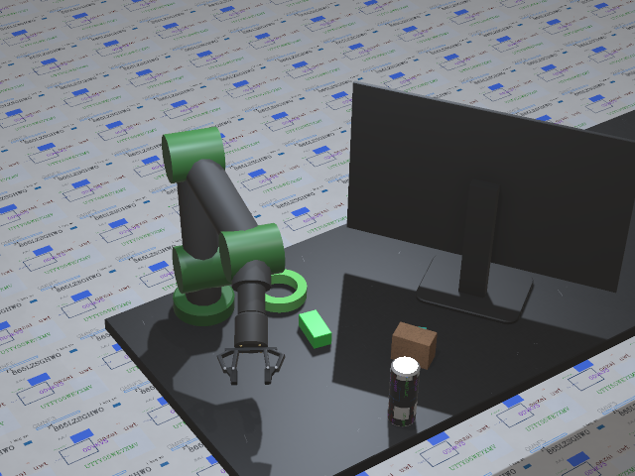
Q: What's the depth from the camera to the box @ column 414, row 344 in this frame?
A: 2.68 m
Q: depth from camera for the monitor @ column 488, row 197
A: 2.72 m
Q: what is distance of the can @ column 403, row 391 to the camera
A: 2.52 m
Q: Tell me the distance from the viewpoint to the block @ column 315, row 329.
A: 2.75 m
